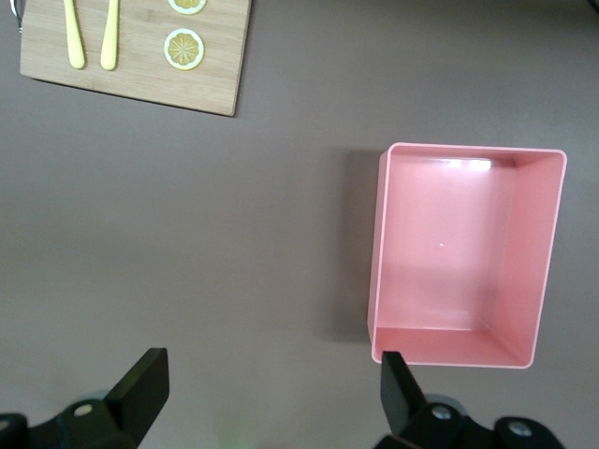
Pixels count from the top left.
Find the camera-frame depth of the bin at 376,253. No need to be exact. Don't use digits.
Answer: Five hundred fifty-seven millimetres.
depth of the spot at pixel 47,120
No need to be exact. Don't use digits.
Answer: Five hundred eighty-two millimetres.
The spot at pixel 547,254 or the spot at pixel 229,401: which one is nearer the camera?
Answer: The spot at pixel 547,254.
